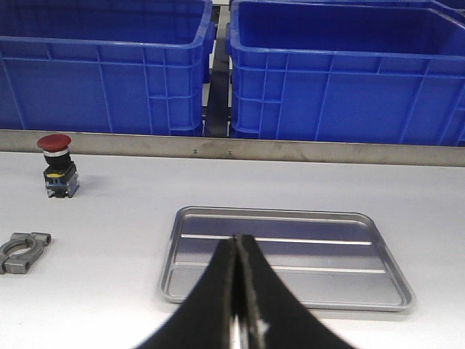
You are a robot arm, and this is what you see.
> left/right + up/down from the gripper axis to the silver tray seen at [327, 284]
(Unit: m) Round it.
Right: 0.09 m; down: 0.16 m.
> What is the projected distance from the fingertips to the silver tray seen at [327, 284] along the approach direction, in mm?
Roughly 191 mm.
